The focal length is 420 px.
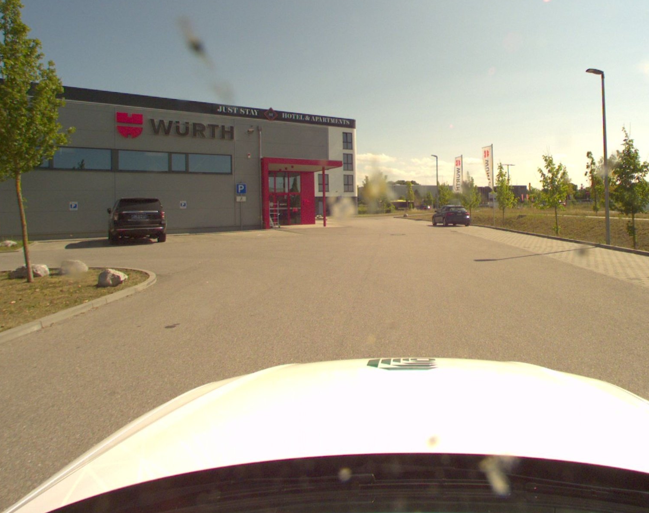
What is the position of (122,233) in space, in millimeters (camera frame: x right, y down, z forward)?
(-7766, -1025, 18264)

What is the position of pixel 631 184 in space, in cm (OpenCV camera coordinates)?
(1398, -309, 1673)

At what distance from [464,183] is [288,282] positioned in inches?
1311

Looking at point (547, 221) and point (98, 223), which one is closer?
point (98, 223)

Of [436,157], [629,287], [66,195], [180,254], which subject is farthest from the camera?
[436,157]

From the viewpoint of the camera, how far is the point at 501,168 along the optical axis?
31471mm

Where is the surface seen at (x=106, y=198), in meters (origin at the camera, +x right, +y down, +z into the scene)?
(-10.82, -3.04, 23.39)

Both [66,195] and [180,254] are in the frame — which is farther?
[66,195]

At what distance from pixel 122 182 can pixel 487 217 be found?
32.4m

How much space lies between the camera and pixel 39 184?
72.9ft

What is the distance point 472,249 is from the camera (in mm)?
12905

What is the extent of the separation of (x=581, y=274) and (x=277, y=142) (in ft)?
72.0

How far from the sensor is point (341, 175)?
6176 centimetres

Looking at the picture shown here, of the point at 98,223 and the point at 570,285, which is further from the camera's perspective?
the point at 98,223

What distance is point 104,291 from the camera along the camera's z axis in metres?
8.43

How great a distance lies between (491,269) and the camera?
887cm

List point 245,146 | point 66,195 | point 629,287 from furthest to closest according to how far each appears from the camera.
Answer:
point 245,146
point 66,195
point 629,287

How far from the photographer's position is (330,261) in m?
11.4

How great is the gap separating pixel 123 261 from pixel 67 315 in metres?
7.20

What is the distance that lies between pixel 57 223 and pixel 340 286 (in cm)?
1974

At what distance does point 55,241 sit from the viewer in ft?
72.0

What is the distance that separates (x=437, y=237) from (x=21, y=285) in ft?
45.5

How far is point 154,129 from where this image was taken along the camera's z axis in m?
23.9
